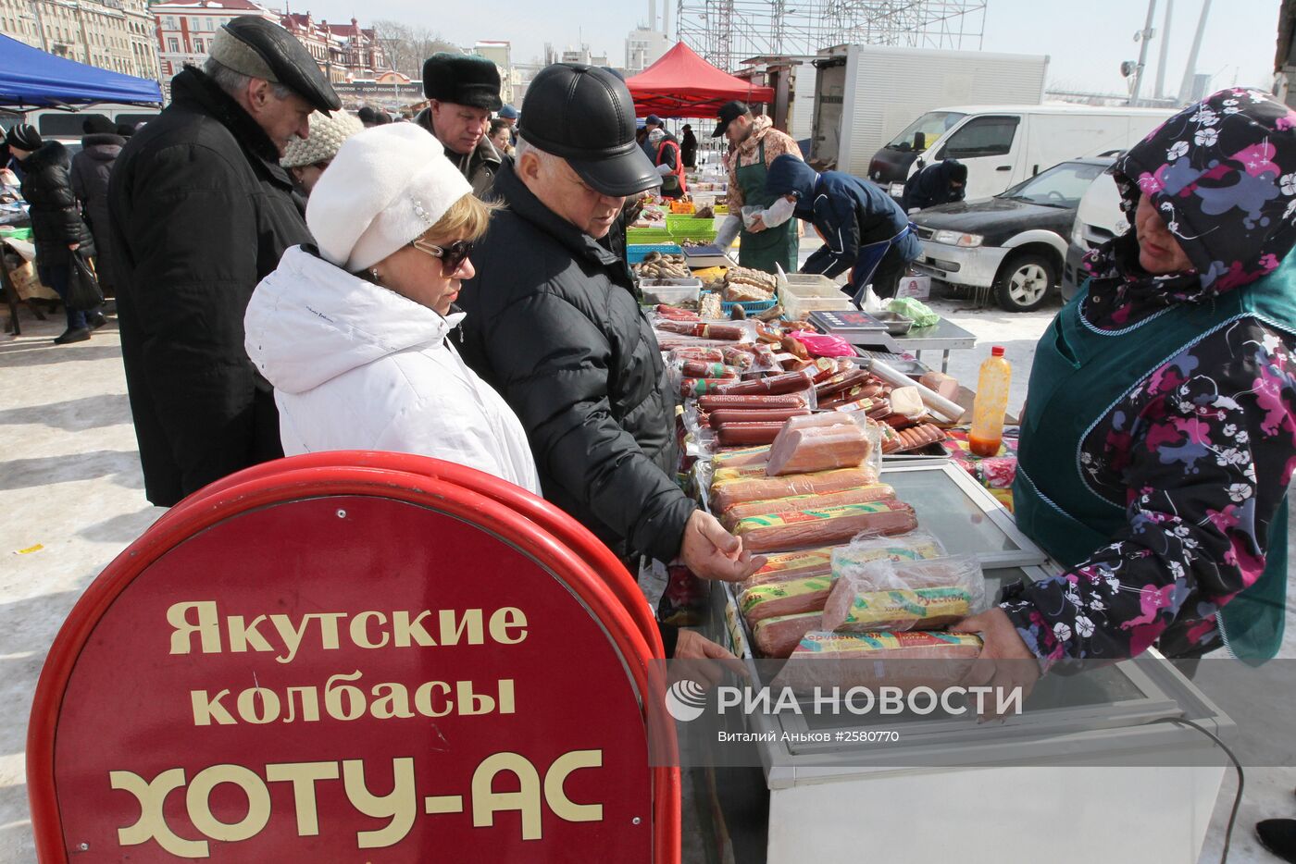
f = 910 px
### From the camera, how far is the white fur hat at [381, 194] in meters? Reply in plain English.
It's 1.28 meters away.

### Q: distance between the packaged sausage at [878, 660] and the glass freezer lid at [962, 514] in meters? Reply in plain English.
Just about 0.67 meters.

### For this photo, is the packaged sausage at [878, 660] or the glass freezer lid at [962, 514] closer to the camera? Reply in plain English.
The packaged sausage, I think.

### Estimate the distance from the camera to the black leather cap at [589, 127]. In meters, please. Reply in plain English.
Looks like 1.66 meters.

